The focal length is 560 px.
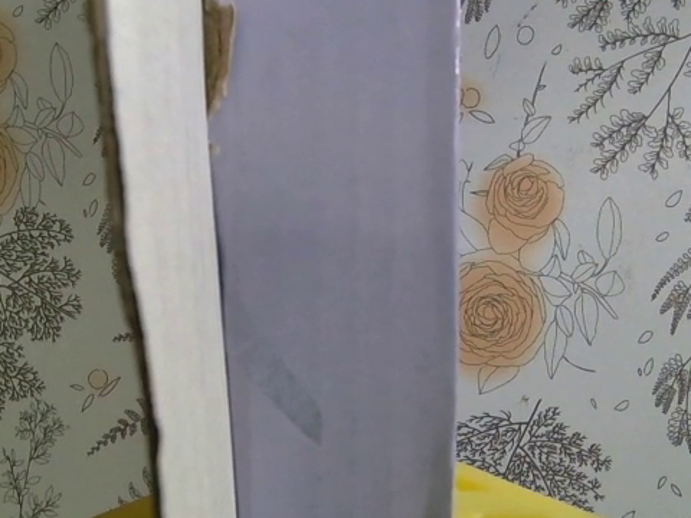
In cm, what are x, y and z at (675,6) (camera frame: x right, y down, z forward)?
(11.1, -8.5, 19.4)

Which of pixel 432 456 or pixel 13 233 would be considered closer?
pixel 432 456

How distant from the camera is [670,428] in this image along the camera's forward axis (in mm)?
193

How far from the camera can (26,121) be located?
0.656ft

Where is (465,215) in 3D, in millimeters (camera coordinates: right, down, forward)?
(41, -15, 195)

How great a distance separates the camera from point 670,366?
193 millimetres

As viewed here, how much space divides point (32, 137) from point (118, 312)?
71 millimetres

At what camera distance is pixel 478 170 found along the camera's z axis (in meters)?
0.195

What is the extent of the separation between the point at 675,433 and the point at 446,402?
174 mm

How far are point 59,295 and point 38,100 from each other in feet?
0.233

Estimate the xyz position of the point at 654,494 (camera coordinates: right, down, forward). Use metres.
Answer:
(0.107, 0.082, 0.193)

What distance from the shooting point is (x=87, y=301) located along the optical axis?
19.9 centimetres

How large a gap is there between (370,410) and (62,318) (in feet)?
0.576

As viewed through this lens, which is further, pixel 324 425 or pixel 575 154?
pixel 575 154

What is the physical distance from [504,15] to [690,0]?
0.061 metres

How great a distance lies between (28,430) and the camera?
19.9 centimetres

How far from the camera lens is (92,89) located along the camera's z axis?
199 millimetres

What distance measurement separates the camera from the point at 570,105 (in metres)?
0.195

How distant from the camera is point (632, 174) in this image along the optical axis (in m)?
0.194

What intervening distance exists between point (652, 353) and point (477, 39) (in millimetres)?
123

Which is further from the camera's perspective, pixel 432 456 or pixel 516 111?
pixel 516 111
